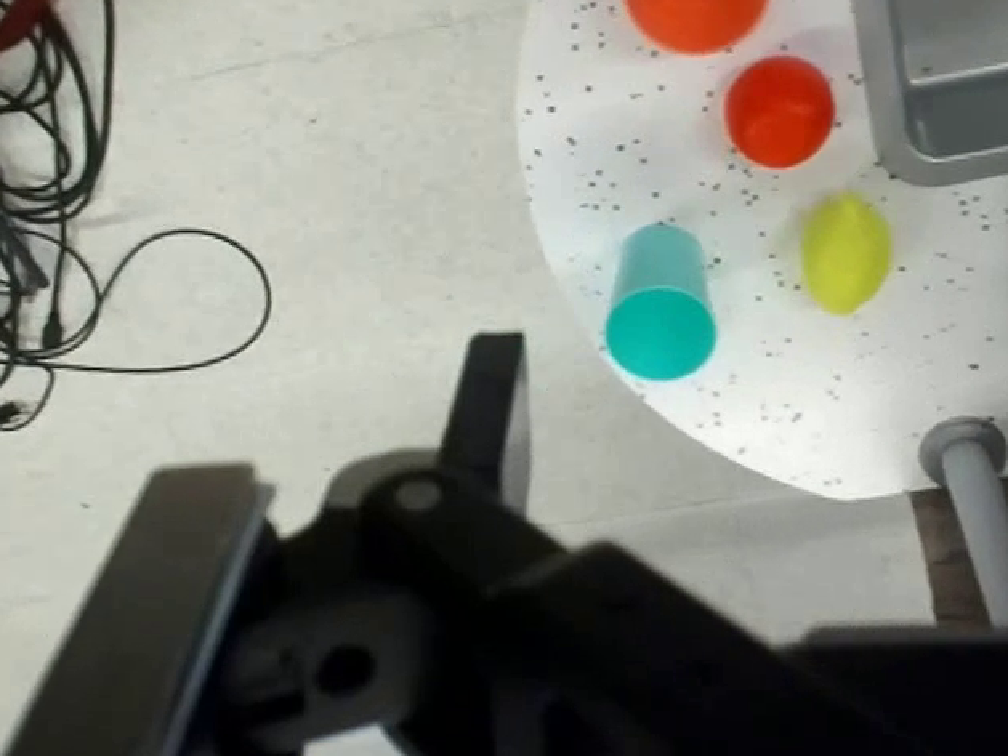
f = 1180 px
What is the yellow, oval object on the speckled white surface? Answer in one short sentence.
It looks like a lemon.

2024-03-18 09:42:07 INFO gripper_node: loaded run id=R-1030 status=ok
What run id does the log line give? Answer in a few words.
R-1030

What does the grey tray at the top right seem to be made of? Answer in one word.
Metal

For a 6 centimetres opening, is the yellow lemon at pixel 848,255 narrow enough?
yes

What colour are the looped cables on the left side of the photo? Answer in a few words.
Mostly black

